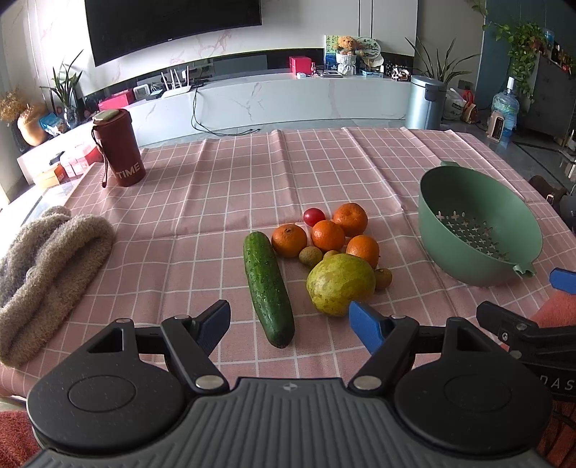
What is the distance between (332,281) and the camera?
0.798 feet

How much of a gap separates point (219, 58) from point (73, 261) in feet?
5.883

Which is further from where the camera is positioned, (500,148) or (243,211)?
(500,148)

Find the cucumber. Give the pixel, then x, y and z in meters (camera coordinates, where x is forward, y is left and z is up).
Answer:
(268, 284), at (0.267, 0.021, -0.044)

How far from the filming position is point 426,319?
0.263 meters

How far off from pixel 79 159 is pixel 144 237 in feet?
5.465

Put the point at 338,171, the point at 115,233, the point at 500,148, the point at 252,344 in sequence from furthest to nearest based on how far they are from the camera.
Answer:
the point at 500,148 → the point at 338,171 → the point at 115,233 → the point at 252,344

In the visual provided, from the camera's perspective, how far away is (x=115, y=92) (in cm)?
149.0

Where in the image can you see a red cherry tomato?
[314, 215]

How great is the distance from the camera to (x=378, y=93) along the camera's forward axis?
1.585 metres

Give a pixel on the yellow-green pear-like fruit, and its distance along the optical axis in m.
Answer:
(340, 284), 0.240 m

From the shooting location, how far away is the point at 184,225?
0.382 m

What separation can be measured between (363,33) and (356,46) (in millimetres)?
145

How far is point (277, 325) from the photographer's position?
24.1 centimetres

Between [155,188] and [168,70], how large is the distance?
1597 millimetres

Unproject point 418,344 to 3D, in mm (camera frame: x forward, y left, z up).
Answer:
(89, -50, -40)

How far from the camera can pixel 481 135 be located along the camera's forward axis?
5.453 feet

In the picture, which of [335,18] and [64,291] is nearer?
[64,291]

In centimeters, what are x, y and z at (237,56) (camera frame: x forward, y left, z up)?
(153.6, 36.5, 129.0)

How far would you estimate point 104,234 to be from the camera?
34.0 centimetres

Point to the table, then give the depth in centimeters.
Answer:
(223, 187), 45.1 centimeters
